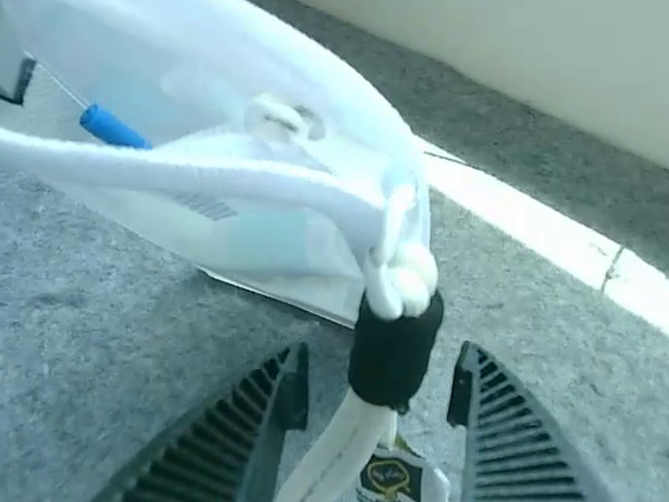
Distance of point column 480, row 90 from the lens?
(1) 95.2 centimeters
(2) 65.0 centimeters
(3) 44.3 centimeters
3
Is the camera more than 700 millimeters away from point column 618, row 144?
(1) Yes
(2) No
2
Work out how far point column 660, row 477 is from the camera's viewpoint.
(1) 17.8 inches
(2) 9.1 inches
2
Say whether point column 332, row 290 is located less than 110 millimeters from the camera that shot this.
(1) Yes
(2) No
2
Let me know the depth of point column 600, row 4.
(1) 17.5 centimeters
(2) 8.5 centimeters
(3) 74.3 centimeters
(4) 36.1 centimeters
4
